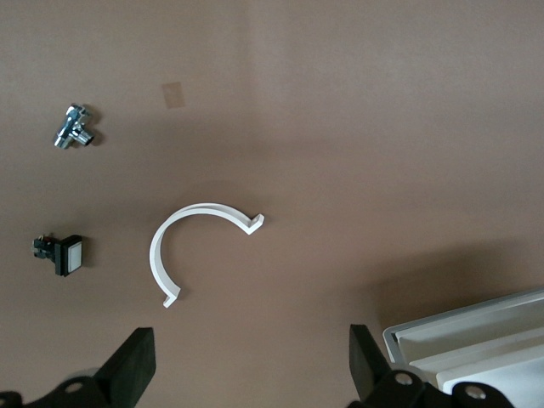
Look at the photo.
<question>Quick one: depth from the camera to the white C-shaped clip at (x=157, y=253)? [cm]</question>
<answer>That's 46.8 cm.</answer>
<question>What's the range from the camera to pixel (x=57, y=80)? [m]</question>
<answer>Its depth is about 0.399 m.</answer>
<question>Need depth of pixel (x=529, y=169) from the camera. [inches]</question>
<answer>Roughly 17.3 in.</answer>
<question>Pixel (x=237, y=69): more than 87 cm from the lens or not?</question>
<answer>nope</answer>
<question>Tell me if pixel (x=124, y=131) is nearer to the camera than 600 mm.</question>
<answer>yep</answer>
